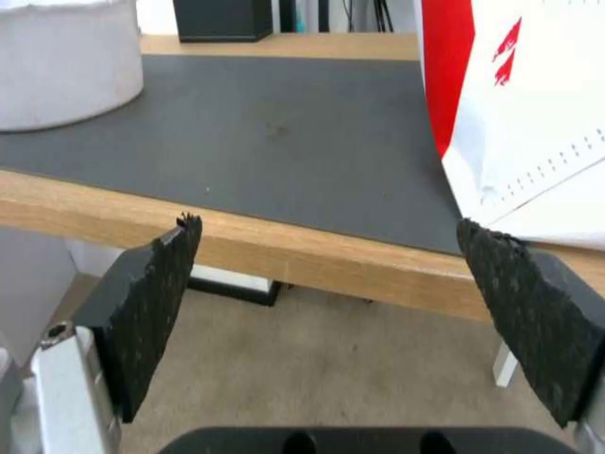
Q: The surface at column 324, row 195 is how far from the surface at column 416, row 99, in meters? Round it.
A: 0.22
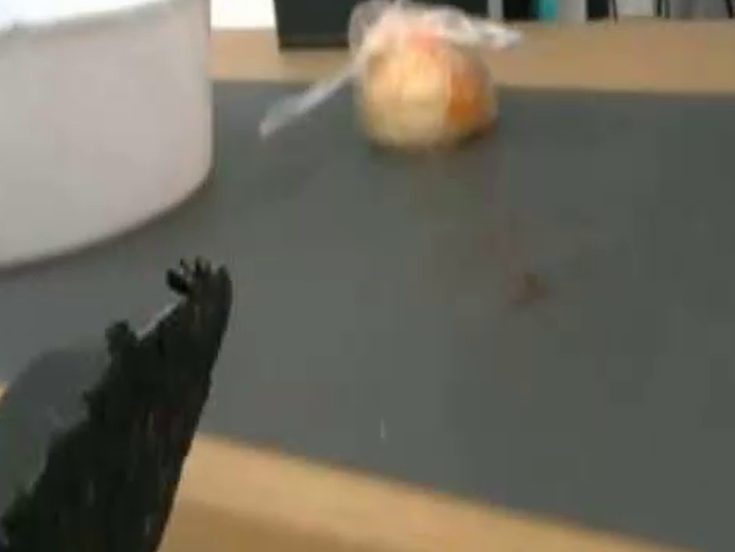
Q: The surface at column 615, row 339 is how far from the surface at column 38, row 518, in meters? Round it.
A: 0.27
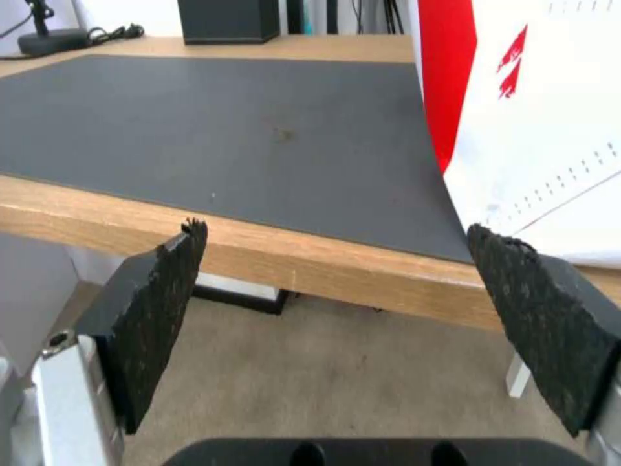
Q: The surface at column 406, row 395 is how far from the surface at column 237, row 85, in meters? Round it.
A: 0.89
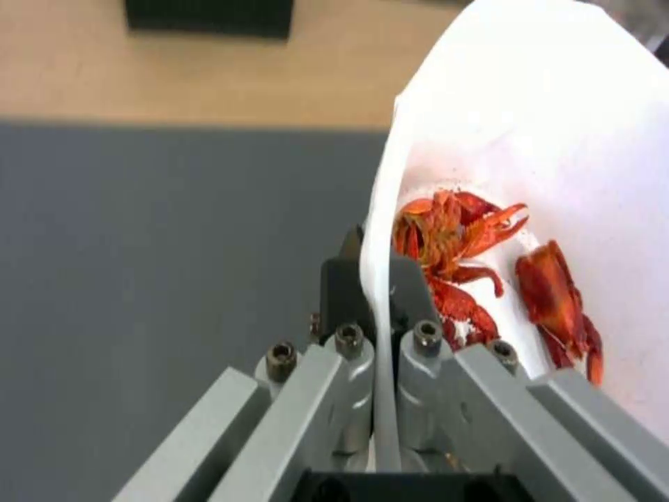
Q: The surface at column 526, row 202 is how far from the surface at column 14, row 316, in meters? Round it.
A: 0.39
